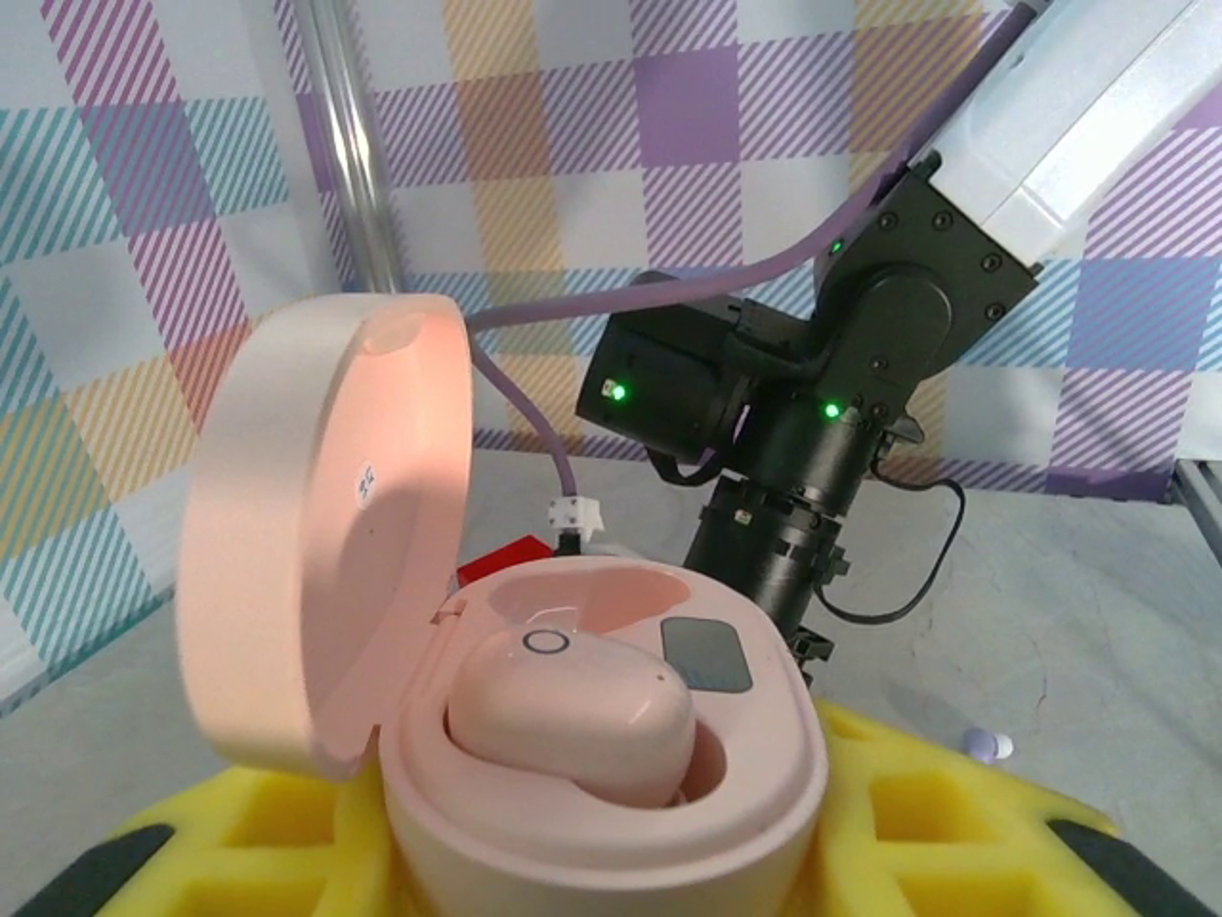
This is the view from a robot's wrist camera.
- If the photo were flipped vertically, which side would the pink charging case at pixel (291, 449) be on, left or right?
- left
- Loading items starting from the right side of the image, is the seated earbud at pixel (575, 705) loaded after or before the lid?
- before
- With x increasing rightward in the image, would sorting the list [the lid, the seated earbud at pixel (575, 705)] by ascending x leave it unchanged?
- yes
